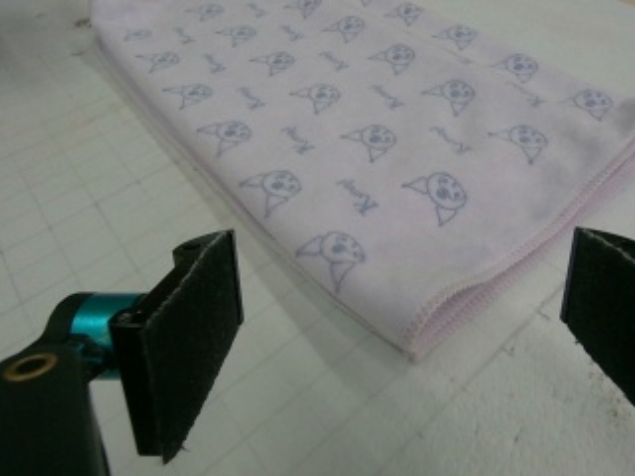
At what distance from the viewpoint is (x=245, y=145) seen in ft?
0.82

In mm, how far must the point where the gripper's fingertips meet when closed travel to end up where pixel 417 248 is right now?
89

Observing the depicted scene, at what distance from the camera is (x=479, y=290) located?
0.18 metres

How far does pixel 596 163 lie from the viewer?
0.21m

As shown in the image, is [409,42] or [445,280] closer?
[445,280]

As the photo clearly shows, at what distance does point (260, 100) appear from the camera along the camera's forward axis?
277 mm

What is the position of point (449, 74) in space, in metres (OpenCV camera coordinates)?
(0.087, -0.107, 0.275)

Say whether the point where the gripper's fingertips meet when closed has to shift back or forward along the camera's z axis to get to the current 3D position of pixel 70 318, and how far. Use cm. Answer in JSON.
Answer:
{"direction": "back", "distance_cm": 3.4}

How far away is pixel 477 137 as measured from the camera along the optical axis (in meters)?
0.24

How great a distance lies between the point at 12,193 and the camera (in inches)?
10.08

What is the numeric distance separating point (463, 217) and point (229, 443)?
141 millimetres

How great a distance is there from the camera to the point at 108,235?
0.744 feet

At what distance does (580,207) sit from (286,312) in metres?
0.15

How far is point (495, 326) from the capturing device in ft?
0.55

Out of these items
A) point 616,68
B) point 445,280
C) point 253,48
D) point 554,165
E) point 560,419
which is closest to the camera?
point 560,419

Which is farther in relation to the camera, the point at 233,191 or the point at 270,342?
the point at 233,191

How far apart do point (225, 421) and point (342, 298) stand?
2.53 inches

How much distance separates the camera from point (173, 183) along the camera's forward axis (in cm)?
24.5

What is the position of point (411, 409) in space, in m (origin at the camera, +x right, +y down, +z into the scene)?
(0.034, 0.062, 0.153)

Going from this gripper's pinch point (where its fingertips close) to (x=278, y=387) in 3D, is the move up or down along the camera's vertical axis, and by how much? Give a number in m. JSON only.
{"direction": "down", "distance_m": 0.050}

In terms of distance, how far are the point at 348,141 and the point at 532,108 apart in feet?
0.38

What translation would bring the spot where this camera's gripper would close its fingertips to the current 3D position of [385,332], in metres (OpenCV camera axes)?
(0.008, 0.031, 0.057)

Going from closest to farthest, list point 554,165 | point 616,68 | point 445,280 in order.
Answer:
point 445,280 < point 554,165 < point 616,68

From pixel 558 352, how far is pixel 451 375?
0.04 m

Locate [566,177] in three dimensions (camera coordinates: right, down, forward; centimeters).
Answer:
(13.0, -3.2, 21.3)

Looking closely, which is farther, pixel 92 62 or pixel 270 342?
pixel 92 62

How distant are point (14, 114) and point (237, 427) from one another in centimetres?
27.5
